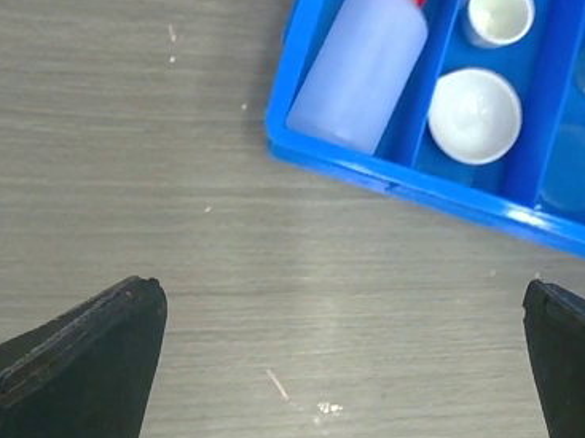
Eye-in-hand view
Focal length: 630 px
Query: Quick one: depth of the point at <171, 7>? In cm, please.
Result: 42.4 centimetres
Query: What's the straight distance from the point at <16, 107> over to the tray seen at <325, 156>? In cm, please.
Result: 20.7 centimetres
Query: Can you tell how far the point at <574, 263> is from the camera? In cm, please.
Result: 44.2 centimetres
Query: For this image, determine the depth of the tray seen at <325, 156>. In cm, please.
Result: 34.7 centimetres
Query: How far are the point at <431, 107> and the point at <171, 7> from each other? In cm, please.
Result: 18.5 centimetres
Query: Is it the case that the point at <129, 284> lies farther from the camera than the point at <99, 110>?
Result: No
